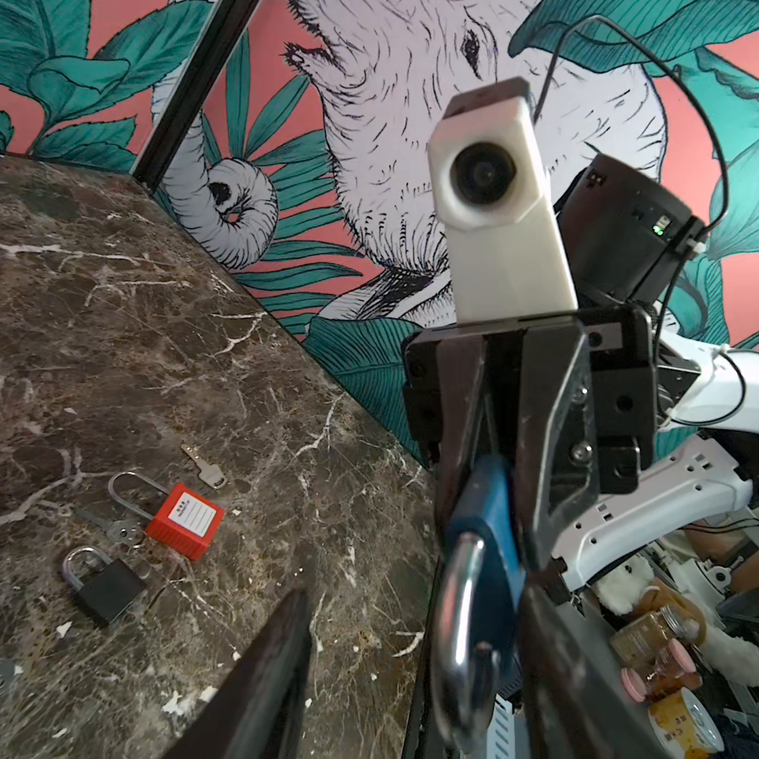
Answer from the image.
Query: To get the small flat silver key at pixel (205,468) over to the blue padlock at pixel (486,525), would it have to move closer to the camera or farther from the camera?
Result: Closer
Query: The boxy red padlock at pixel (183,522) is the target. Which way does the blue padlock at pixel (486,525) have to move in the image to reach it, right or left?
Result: Left
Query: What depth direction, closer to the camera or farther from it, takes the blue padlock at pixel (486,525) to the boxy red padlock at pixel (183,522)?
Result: Farther
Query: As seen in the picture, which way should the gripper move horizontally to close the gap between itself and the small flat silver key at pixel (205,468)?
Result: Left
